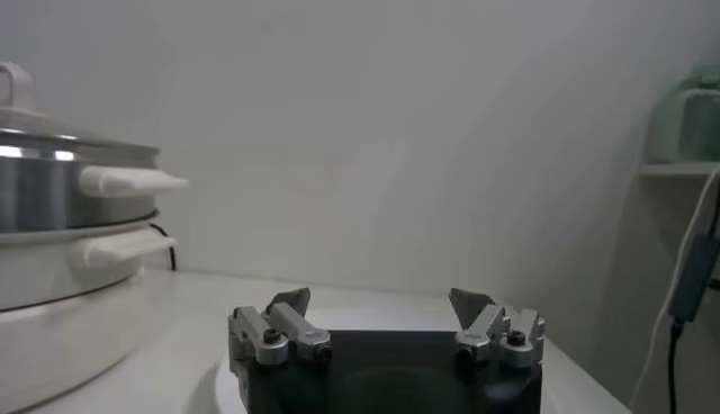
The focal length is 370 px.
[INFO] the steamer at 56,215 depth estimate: 28 cm
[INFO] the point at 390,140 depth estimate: 67 cm
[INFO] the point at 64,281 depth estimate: 30 cm
